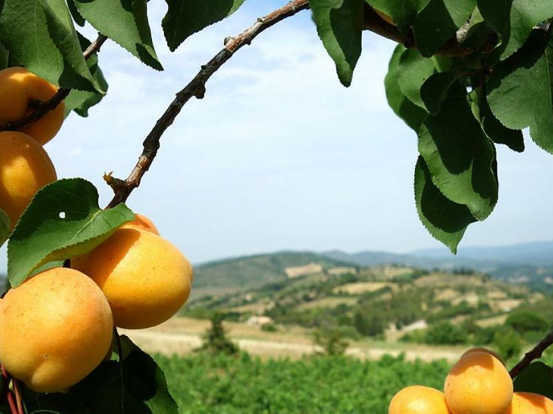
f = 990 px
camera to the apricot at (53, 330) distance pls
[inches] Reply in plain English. Maybe 16.4 in.
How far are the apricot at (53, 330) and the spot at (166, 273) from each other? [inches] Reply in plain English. Looks like 2.4 in.
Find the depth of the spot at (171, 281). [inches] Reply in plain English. Depth: 17.8 in.
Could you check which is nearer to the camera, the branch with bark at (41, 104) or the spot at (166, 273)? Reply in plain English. The spot at (166, 273).
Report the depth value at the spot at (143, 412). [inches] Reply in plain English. It's roughly 18.7 in from the lens.
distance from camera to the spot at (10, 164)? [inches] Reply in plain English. The depth is 19.3 in.
